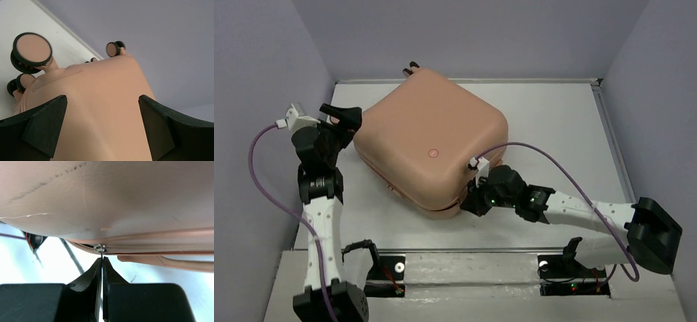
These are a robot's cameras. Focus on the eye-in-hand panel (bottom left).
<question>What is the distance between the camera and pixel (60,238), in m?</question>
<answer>0.31 m</answer>
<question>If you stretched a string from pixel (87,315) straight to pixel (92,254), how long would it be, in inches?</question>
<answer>8 in</answer>
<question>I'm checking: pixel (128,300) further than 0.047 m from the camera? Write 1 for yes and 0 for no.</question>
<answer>0</answer>
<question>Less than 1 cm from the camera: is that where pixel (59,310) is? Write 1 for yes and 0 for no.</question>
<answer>0</answer>
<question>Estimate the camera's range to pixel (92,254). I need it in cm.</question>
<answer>27 cm</answer>
